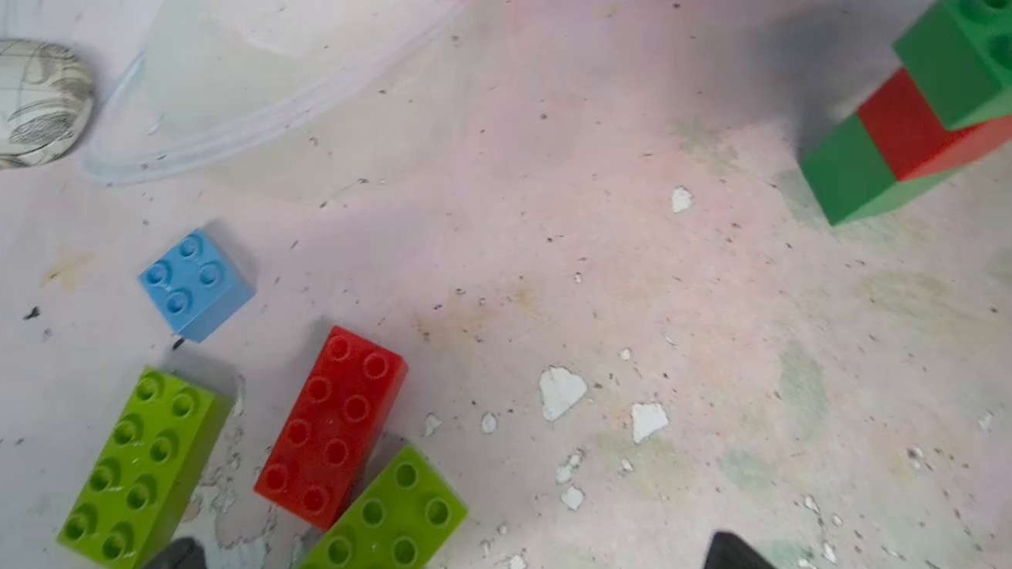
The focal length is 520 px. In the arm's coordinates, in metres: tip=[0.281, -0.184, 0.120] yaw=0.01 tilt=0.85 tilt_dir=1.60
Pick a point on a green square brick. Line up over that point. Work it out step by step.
Green square brick: at (384, 540)
Spot straight below the gripper: (460, 506)
Offset right in the image ~ -0.026 m
Offset up in the image ~ -0.010 m
Image right, in the arm's axes = (cos(yaw), sin(yaw)) = (cos(0.01), sin(0.01)) = (1.000, 0.010)
Image up, in the arm's axes = (-sin(yaw), cos(yaw)) = (-0.010, 1.000)
Move = offset right * image right + offset up * image up = -0.026 * (1.000, 0.010) + (-0.010) * (-0.010, 1.000) = (-0.026, -0.010) m
Goal = tip + move = (0.281, -0.184) + (-0.026, -0.010) = (0.255, -0.194) m
Distance to move = sqrt((-0.026)**2 + (-0.010)**2) = 0.028 m
Already lined up (within 0.02 m)? 0.028 >= 0.02, so no
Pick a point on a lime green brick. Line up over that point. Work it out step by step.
Lime green brick: at (122, 520)
Spot straight below the gripper: (460, 506)
Offset right in the image ~ -0.122 m
Offset up in the image ~ -0.005 m
Image right, in the arm's axes = (cos(yaw), sin(yaw)) = (cos(0.01), sin(0.01)) = (1.000, 0.010)
Image up, in the arm's axes = (-sin(yaw), cos(yaw)) = (-0.010, 1.000)
Move = offset right * image right + offset up * image up = -0.122 * (1.000, 0.010) + (-0.005) * (-0.010, 1.000) = (-0.122, -0.006) m
Goal = tip + move = (0.281, -0.184) + (-0.122, -0.006) = (0.159, -0.190) m
Distance to move = sqrt((-0.122)**2 + (-0.006)**2) = 0.122 m
Already lined up (within 0.02 m)? 0.122 >= 0.02, so no
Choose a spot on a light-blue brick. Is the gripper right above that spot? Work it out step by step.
Light-blue brick: at (194, 284)
Spot straight below the gripper: (460, 506)
Offset right in the image ~ -0.110 m
Offset up in the image ~ 0.079 m
Image right, in the arm's axes = (cos(yaw), sin(yaw)) = (cos(0.01), sin(0.01)) = (1.000, 0.010)
Image up, in the arm's axes = (-sin(yaw), cos(yaw)) = (-0.010, 1.000)
Move = offset right * image right + offset up * image up = -0.110 * (1.000, 0.010) + 0.079 * (-0.010, 1.000) = (-0.111, 0.078) m
Goal = tip + move = (0.281, -0.184) + (-0.111, 0.078) = (0.170, -0.106) m
Distance to move = sqrt((-0.111)**2 + 0.078**2) = 0.136 m
Lined up (within 0.02 m)? 0.136 >= 0.02, so no
